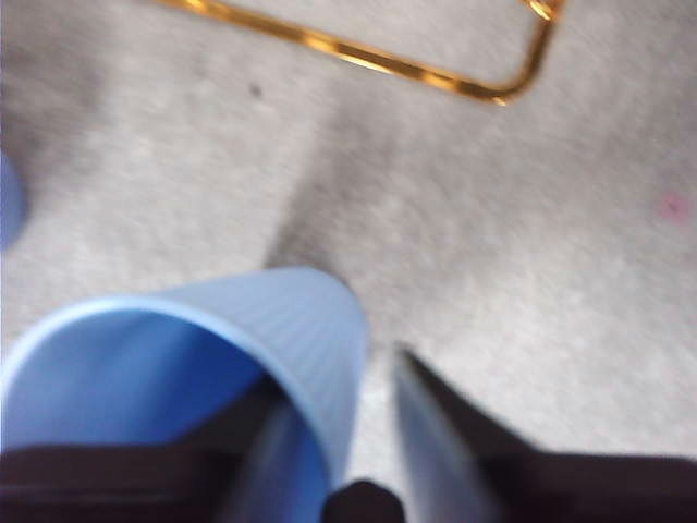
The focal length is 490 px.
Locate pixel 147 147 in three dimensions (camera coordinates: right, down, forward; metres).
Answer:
(-0.089, -0.048, 0.209)

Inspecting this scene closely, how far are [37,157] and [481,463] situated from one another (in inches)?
9.09

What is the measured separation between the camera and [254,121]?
0.198 meters

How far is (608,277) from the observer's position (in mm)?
183

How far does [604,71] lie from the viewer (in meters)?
0.171

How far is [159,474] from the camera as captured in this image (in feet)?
0.178

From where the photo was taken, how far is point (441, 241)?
0.192 metres

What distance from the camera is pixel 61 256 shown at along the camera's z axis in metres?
0.226

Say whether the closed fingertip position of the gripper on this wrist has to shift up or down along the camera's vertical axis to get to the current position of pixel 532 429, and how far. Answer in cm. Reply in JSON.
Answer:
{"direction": "down", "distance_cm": 4.3}

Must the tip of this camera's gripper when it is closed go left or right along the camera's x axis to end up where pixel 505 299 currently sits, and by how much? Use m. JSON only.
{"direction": "right", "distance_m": 0.058}

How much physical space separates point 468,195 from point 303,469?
117mm

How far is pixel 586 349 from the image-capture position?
0.189 metres

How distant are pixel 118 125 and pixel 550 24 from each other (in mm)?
175

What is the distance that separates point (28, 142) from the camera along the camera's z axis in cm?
21.9

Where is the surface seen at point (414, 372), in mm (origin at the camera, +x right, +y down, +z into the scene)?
(13, 25, 111)

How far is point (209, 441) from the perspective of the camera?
0.263 feet

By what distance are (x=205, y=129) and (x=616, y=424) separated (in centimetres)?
20.2

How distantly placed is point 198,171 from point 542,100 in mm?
138

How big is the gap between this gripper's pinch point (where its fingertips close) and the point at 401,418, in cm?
2.3

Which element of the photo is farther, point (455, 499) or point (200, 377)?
point (200, 377)

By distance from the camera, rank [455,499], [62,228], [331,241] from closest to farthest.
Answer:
[455,499] < [331,241] < [62,228]

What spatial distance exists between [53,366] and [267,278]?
0.214ft

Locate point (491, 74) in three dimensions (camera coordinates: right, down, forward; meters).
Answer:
(0.049, -0.067, 0.178)

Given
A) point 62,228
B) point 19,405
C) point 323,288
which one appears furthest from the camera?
point 62,228

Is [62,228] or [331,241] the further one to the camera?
[62,228]

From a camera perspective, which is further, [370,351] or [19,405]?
[370,351]

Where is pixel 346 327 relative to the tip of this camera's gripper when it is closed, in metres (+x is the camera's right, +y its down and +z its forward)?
(-0.003, -0.004, 0.026)
